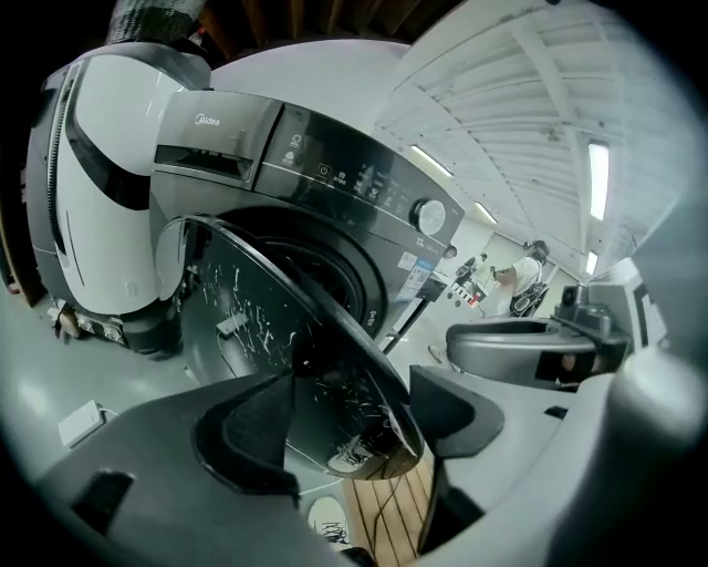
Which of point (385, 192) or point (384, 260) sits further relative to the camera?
point (384, 260)

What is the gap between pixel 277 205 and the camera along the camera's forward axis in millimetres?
218

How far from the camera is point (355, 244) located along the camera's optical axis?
11.08 inches

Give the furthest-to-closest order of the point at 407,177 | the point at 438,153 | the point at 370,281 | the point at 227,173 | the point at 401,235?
the point at 438,153 → the point at 370,281 → the point at 401,235 → the point at 407,177 → the point at 227,173

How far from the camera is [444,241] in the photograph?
335mm

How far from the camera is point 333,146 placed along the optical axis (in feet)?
0.631

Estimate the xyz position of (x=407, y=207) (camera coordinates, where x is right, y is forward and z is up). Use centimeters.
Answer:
(9.3, 26.8, 13.6)

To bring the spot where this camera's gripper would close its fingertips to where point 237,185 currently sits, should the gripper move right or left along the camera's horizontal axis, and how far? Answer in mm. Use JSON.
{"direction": "left", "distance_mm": 173}

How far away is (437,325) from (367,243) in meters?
2.774

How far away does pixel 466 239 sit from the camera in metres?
5.180

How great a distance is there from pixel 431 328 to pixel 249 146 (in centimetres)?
286.5

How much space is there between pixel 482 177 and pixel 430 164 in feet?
4.003

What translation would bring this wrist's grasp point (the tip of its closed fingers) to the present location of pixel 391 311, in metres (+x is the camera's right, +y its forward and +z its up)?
(0.083, 0.293, -0.011)

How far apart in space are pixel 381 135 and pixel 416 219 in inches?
185.17

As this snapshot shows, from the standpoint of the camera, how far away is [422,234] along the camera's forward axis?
30.5 cm

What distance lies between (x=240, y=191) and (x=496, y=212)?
588.6cm

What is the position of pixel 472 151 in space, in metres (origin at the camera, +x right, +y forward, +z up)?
(2.131, 2.135, 2.414)

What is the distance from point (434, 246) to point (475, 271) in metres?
5.786

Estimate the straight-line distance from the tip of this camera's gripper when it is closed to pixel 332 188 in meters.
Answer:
0.228

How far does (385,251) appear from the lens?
0.995 ft

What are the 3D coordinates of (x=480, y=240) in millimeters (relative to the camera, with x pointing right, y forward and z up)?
(4393, 4899, 1551)

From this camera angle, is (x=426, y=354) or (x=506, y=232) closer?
(x=426, y=354)

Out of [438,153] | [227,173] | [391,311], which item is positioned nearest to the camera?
[227,173]

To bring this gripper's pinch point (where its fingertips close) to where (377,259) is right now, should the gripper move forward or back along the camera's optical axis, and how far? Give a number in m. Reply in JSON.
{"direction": "forward", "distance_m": 0.199}

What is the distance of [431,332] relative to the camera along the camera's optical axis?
2.361m

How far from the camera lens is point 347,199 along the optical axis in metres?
0.237

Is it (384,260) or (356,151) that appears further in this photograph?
(384,260)
